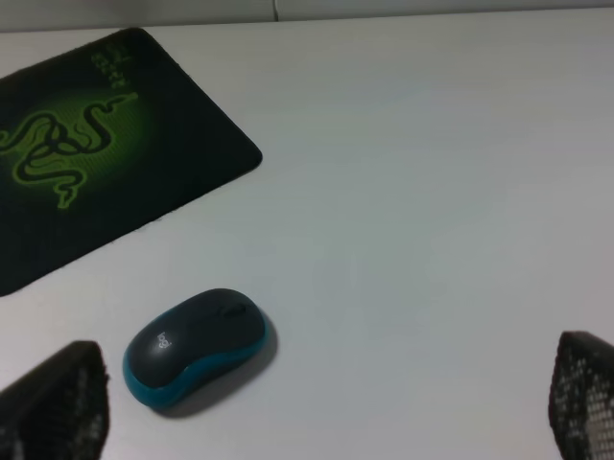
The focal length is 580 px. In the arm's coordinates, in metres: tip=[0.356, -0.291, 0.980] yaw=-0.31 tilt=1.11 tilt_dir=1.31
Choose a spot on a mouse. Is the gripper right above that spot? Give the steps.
Mouse: pixel (197, 348)
Spot straight below the gripper: below the picture
Gap right in the picture: about -0.093 m
Gap up in the picture: about 0.132 m
Picture right, in the arm's axes = (cos(yaw), sin(yaw)) = (cos(-0.31), sin(-0.31)) = (0.952, -0.305)
Picture up, in the arm's axes = (-sin(yaw), cos(yaw)) = (0.305, 0.952)
Move = gap right * picture right + gap up * picture up = -0.093 * (0.952, -0.305) + 0.132 * (0.305, 0.952) = (-0.048, 0.154) m
Goal = tip + move = (0.356, -0.291) + (-0.048, 0.154) = (0.308, -0.137) m
Distance to move = sqrt((-0.048)^2 + 0.154^2) = 0.161 m
Lined up (within 0.02 m)? 0.161 >= 0.02, so no
